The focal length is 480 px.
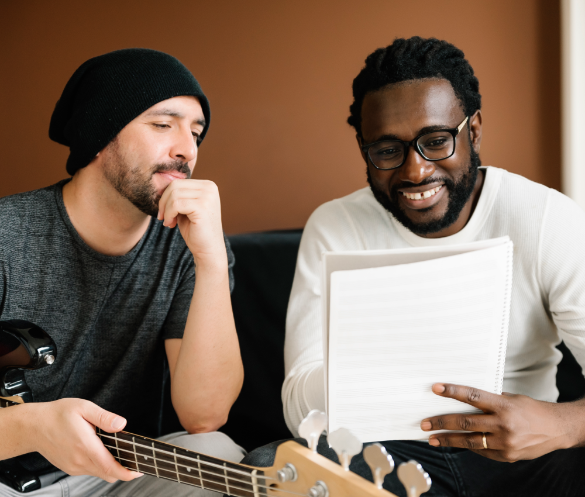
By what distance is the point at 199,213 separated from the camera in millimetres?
1085

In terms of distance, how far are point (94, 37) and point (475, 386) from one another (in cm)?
205

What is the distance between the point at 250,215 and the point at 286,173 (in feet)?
0.77

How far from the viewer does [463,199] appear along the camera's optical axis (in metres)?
1.18

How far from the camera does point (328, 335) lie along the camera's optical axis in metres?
0.73

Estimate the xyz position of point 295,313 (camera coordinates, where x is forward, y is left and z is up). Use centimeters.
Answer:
(122, -1, -16)

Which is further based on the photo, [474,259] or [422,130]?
[422,130]

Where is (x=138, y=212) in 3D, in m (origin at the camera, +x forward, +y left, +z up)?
(1.26, 0.40, 0.09)

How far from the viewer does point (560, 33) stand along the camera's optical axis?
65.9 inches

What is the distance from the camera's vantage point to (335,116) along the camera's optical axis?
1.91m

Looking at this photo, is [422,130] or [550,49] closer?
[422,130]

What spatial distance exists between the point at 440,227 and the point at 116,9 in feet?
5.56

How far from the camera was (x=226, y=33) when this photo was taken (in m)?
1.96

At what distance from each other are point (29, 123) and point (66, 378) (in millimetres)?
1430

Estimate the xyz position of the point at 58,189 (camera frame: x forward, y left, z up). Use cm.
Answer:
(130, 63, 16)

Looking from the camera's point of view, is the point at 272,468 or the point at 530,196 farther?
the point at 530,196

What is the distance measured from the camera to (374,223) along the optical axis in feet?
4.29

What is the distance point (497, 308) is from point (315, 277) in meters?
0.55

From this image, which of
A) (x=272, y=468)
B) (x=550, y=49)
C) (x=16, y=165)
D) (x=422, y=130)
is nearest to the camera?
(x=272, y=468)

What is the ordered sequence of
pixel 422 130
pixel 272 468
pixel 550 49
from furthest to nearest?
1. pixel 550 49
2. pixel 422 130
3. pixel 272 468

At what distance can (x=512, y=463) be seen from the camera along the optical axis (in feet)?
3.54

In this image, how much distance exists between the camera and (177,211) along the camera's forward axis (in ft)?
3.52

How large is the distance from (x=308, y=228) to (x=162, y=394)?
655mm
